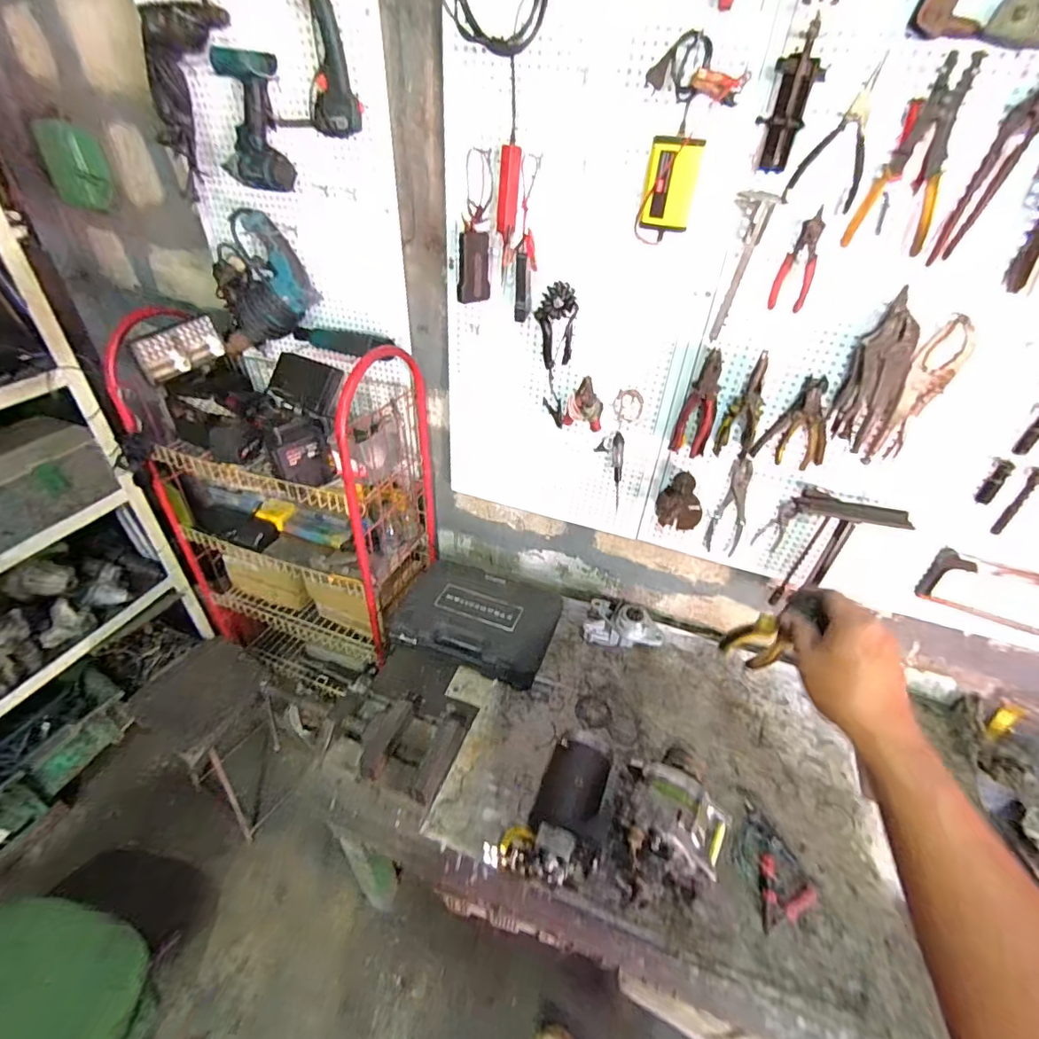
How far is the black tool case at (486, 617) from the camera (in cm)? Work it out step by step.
Edge pixels: (405, 592), (549, 645)
Actual span across the view ≈ 38.8 cm
Span in pixels = √((549 - 405)² + (645 - 592)²) = 153 px
Focal length ≈ 510 px
Depth = focal length × actual span / span in pixels = 510 × 38.8 / 153 = 129.3 cm
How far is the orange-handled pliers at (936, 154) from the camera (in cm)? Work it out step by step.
Edge pixels: (957, 51), (846, 247)
Actual span across the view ≈ 30.1 cm
Span in pixels = √((957 - 846)² + (247 - 51)²) = 225 px
Depth = focal length × actual span / span in pixels = 510 × 30.1 / 225 = 68.2 cm
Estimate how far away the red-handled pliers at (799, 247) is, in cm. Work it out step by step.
Edge pixels: (810, 218), (773, 308)
Actual span across the view ≈ 15.4 cm
Span in pixels = √((810 - 773)² + (308 - 218)²) = 97 px
Depth = focal length × actual span / span in pixels = 510 × 15.4 / 97 = 81.0 cm
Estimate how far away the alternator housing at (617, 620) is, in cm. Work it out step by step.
Edge pixels: (581, 632), (662, 632)
Actual span across the view ≈ 20.6 cm
Span in pixels = 662 - 581 = 81 px
Depth = focal length × actual span / span in pixels = 510 × 20.6 / 81 = 129.7 cm
